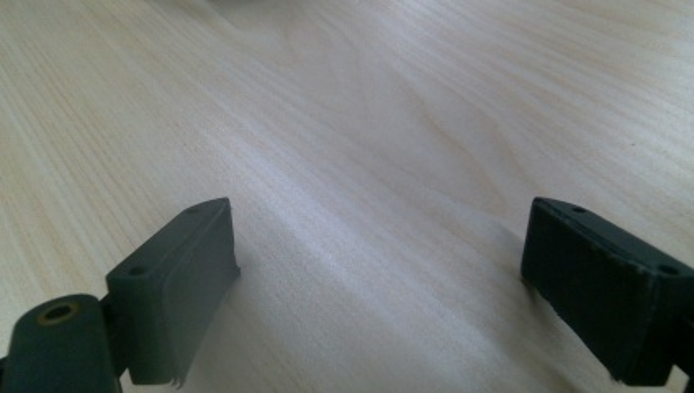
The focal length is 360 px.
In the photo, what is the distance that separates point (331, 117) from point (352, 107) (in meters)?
0.011

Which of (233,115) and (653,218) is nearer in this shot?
(653,218)

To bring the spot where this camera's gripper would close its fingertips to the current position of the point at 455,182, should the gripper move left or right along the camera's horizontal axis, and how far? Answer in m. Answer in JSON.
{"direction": "right", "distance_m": 0.034}

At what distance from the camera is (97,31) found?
20.1 centimetres

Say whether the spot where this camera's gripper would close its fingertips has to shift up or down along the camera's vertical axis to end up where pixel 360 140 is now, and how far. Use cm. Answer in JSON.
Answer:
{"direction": "up", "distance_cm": 3.1}

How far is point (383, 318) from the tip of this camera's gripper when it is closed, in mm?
34

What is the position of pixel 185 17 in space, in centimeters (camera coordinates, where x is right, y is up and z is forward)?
(-9.3, 10.3, 20.4)

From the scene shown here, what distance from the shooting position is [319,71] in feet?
0.578

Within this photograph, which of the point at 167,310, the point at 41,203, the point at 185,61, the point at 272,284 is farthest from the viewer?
the point at 185,61

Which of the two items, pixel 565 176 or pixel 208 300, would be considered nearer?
pixel 208 300

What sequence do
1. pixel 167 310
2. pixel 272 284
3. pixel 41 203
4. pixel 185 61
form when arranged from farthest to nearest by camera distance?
pixel 185 61 > pixel 41 203 > pixel 272 284 > pixel 167 310

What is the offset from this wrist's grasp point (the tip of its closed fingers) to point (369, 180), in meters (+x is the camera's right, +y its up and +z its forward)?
(0.000, 0.013, 0.030)

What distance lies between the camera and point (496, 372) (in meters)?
0.107

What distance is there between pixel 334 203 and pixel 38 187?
0.126m

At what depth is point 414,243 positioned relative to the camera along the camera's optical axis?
0.422 feet

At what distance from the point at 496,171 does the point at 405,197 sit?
0.130 ft

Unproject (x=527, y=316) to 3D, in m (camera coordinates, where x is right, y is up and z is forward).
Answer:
(0.059, -0.039, 0.114)

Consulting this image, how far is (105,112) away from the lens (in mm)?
168

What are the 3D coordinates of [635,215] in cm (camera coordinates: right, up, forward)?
(10.7, -0.7, 13.1)

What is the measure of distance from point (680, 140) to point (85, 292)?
23.9 centimetres

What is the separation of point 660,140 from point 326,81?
0.480ft

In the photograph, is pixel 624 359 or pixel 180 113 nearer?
pixel 624 359

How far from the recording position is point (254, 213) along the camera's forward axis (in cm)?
13.7

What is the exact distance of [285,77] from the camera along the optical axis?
175 millimetres

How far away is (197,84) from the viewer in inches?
6.90

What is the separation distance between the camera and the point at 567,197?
136 millimetres

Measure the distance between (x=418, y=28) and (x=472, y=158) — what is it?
8.7 centimetres
